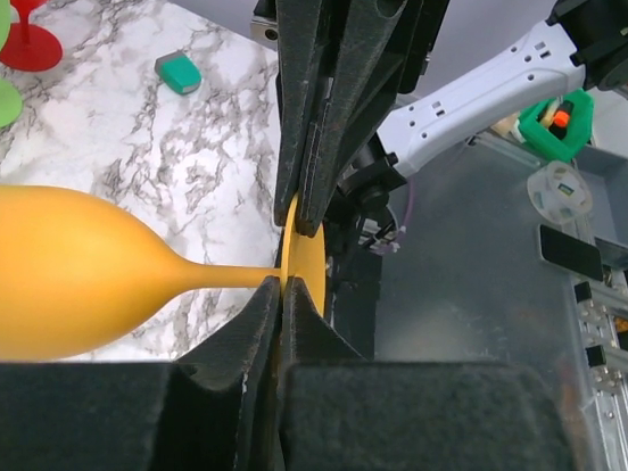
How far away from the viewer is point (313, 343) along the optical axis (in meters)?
0.089

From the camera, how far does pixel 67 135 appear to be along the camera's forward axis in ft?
1.615

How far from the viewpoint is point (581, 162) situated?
2465 millimetres

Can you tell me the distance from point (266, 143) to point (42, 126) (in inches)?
10.61

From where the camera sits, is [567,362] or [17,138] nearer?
[17,138]

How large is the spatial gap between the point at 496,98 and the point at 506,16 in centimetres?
32.9

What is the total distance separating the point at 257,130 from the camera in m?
0.616

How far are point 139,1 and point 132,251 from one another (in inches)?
23.47

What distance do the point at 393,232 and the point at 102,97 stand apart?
1.364 feet

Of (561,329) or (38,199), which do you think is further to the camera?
(561,329)

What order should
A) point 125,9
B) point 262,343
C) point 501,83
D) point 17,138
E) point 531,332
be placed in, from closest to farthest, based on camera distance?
point 262,343
point 501,83
point 17,138
point 125,9
point 531,332

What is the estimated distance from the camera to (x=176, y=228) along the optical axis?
1.648ft

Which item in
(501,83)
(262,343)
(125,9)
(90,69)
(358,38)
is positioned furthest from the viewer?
(125,9)

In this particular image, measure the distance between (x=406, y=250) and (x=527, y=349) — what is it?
0.234 metres

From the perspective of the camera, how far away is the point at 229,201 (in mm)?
546

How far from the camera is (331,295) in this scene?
0.547 meters

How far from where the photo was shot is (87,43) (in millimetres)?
556

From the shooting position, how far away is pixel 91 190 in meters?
0.478

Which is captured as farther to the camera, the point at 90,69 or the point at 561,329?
the point at 561,329

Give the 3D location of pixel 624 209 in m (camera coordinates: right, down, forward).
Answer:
(1.649, -0.136, 2.377)

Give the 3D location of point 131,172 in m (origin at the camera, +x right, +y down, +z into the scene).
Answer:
(-0.210, -0.073, 0.507)

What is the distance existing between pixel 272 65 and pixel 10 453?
714 mm

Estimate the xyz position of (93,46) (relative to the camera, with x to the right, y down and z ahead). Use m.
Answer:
(-0.282, -0.243, 0.559)
